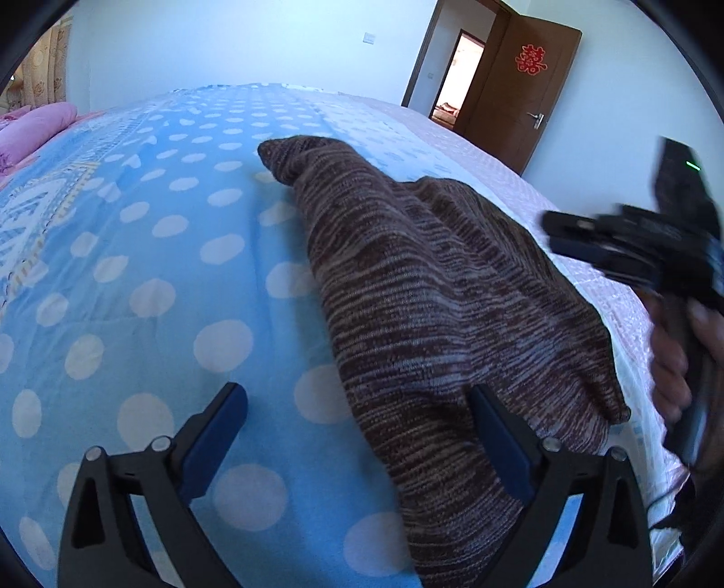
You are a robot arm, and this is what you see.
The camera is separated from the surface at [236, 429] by 95 millimetres.
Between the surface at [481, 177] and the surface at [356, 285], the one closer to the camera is the surface at [356, 285].
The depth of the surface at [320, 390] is 123 millimetres.
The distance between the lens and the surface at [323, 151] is 162 millimetres.
